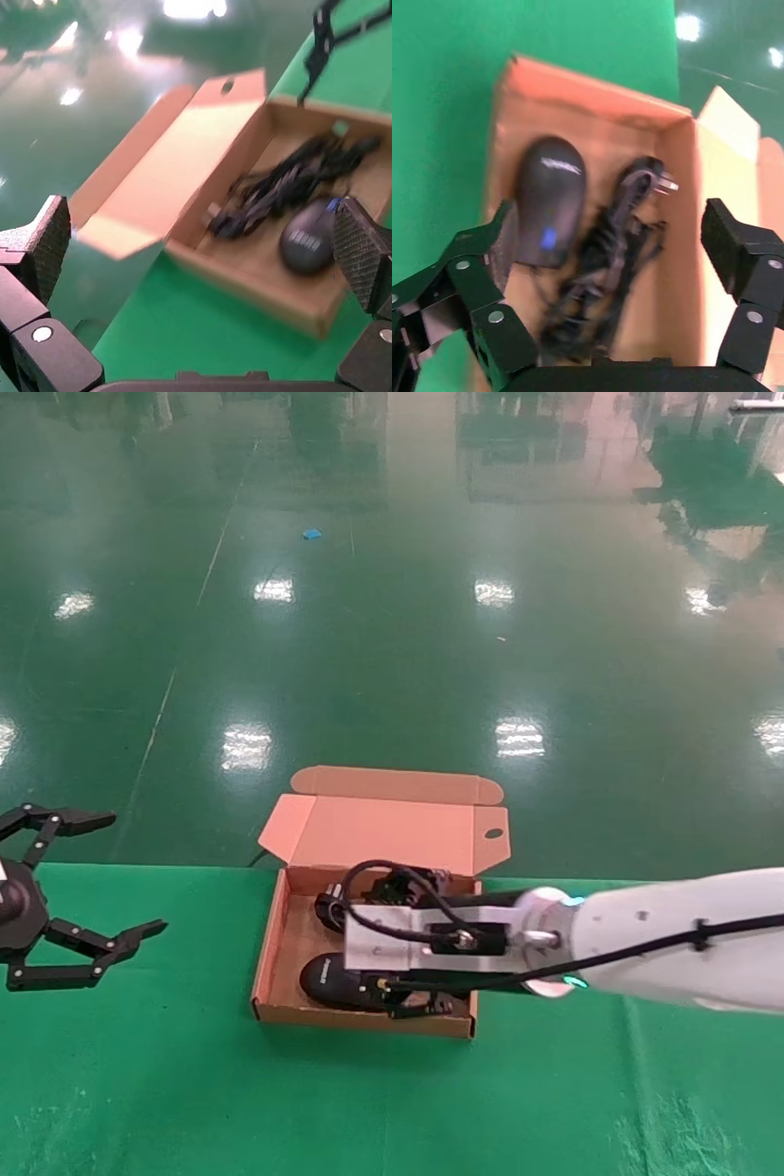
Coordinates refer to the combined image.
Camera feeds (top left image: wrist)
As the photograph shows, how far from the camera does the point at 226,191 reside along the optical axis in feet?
1.637

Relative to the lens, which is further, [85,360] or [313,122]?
[313,122]

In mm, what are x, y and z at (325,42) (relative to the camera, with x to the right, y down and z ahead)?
(111, -133, 357)

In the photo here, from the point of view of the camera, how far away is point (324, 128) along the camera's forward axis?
1.662 ft

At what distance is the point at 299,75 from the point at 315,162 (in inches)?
7.01

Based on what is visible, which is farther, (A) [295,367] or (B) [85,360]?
(A) [295,367]

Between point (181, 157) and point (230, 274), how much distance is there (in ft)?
0.699

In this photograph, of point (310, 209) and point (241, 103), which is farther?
point (241, 103)

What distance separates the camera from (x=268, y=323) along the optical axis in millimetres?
410

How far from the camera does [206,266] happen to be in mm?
419

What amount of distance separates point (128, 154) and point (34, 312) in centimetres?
52.9

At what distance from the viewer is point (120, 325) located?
45.9 centimetres

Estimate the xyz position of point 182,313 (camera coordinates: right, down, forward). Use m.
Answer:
(-0.015, 0.126, 0.444)

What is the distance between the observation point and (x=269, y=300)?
38.8cm

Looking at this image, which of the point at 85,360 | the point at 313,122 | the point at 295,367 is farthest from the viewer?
the point at 313,122

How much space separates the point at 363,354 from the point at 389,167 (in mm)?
425

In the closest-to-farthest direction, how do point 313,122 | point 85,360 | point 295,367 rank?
point 85,360 < point 295,367 < point 313,122

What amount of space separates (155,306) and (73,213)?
0.651 feet

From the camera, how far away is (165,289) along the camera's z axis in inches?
18.36

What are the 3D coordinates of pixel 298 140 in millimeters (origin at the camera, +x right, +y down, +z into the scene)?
(129, -71, 529)

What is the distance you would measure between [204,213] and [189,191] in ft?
0.154

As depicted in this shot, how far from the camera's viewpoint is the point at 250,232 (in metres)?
0.467

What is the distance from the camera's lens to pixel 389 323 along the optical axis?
90 millimetres
